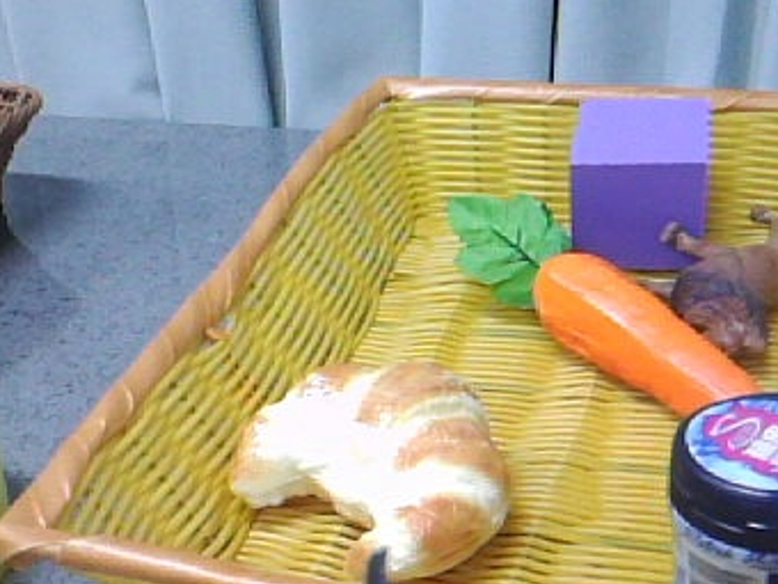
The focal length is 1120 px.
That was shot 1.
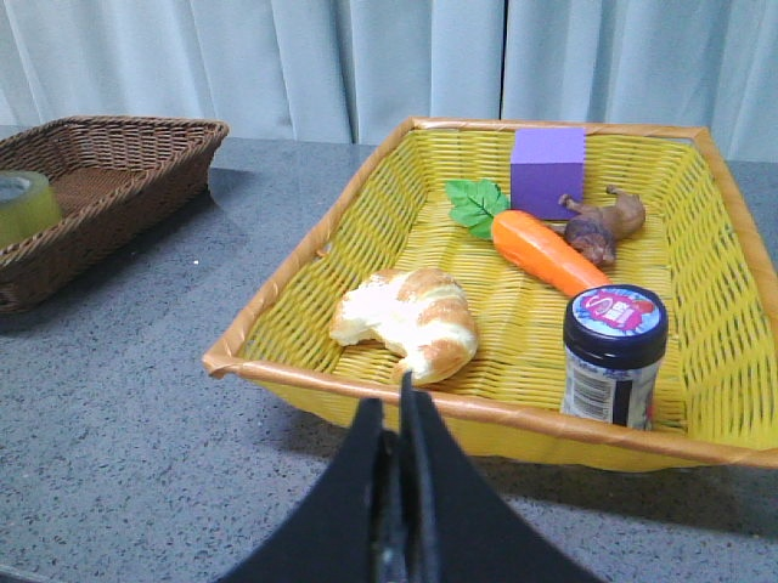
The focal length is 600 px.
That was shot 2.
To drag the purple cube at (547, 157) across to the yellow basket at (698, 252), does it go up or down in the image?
down
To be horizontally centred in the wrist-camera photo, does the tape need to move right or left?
right
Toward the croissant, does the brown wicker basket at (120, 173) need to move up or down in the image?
down
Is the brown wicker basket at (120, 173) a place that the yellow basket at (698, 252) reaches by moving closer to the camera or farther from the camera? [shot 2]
farther
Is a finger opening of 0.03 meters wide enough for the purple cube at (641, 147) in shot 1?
no
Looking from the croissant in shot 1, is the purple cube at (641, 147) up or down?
up
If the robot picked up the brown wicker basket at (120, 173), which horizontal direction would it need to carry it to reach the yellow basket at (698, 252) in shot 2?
right
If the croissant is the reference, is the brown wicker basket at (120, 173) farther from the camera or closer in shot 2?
farther
